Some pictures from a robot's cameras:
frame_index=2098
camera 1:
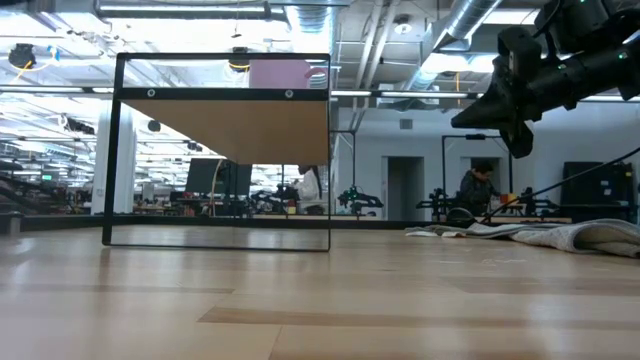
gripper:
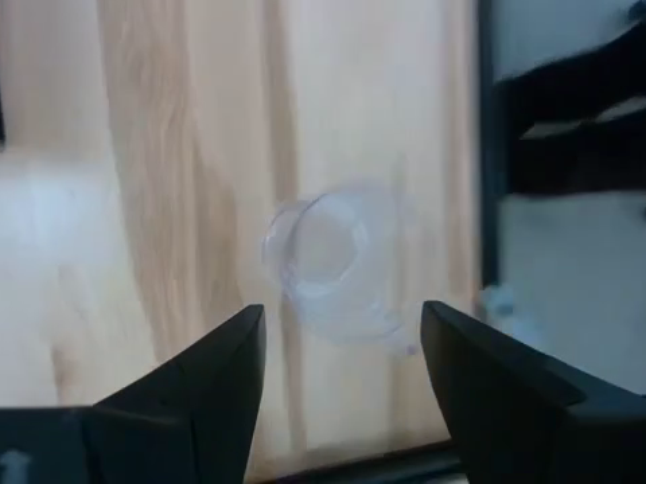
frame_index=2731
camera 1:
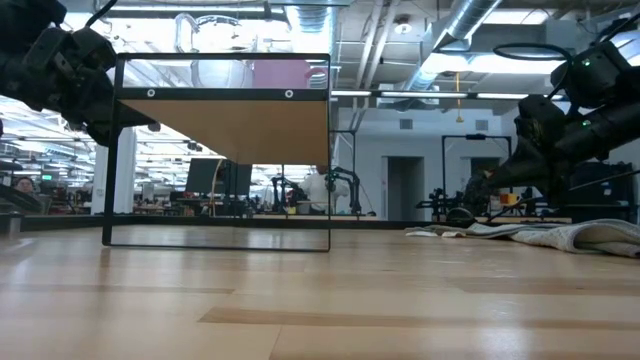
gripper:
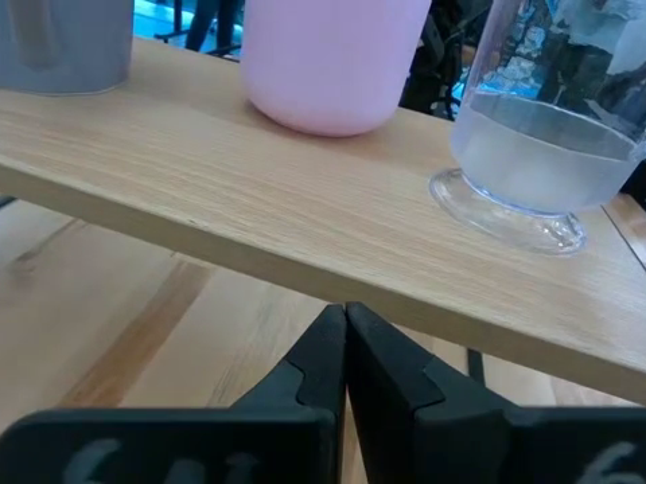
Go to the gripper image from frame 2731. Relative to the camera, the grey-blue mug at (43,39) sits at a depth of seventeen centimetres.
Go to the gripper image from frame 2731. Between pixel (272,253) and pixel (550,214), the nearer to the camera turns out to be pixel (272,253).
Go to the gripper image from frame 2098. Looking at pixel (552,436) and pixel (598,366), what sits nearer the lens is pixel (552,436).
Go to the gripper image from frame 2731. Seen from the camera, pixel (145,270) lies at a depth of thirty-two centimetres.
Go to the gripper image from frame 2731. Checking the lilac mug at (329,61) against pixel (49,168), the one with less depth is pixel (49,168).
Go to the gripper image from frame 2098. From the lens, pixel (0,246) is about twenty-three centimetres away.
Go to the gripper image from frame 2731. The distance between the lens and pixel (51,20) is seventeen centimetres.
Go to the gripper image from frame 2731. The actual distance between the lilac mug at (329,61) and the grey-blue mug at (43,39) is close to twelve centimetres.
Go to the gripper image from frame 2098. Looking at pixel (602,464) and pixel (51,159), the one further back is pixel (51,159).
